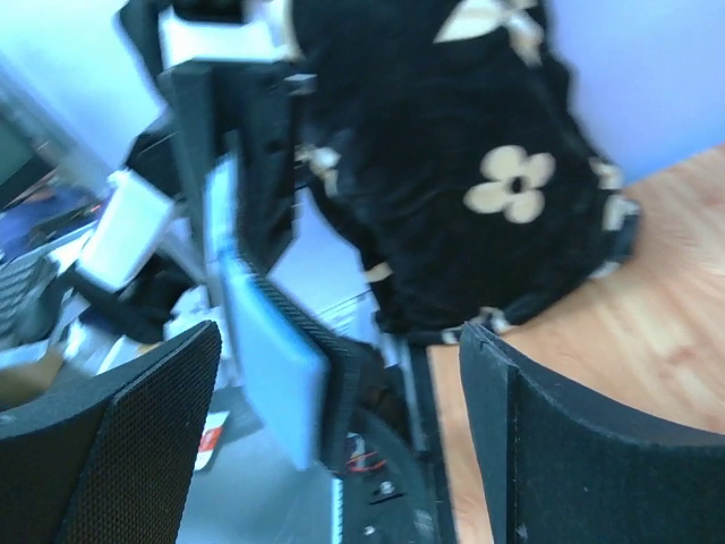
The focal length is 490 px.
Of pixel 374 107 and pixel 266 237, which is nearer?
pixel 266 237

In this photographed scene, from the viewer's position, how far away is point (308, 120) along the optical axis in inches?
21.45

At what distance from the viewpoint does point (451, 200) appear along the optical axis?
22.11 inches

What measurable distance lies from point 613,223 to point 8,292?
33.43 inches

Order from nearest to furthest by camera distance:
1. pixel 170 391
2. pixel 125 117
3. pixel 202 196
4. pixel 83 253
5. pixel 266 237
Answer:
pixel 170 391 < pixel 202 196 < pixel 266 237 < pixel 83 253 < pixel 125 117

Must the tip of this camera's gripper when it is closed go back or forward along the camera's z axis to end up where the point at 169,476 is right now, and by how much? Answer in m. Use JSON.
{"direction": "back", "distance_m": 0.038}

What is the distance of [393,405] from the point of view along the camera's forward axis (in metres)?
0.680

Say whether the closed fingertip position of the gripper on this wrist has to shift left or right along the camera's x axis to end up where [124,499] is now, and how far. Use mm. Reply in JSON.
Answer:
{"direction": "left", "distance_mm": 38}

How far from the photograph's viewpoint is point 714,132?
73.3 cm

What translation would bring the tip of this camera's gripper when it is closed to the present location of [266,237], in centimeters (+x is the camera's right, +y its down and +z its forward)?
(-4.7, -3.8, 12.4)

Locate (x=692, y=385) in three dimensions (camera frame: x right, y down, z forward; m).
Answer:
(0.336, 0.116, 0.494)

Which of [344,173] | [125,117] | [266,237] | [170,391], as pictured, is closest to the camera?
[170,391]

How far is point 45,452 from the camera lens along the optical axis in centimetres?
6.8

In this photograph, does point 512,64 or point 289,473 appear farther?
point 289,473

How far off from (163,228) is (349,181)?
0.764 ft

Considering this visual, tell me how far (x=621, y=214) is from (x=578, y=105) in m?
0.175

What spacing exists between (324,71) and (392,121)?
3.33 inches

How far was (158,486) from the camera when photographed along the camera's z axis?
0.344 feet

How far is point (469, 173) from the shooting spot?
1.773ft

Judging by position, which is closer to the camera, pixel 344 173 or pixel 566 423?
pixel 566 423

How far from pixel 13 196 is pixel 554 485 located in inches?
33.33

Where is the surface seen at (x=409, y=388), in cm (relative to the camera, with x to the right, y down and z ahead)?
(6.7, 16.5, 69.4)

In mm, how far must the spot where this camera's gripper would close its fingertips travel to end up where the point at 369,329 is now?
680

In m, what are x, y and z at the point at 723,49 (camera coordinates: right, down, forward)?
(0.499, -0.308, 0.669)

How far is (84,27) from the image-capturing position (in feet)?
2.085

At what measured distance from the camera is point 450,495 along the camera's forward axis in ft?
1.789
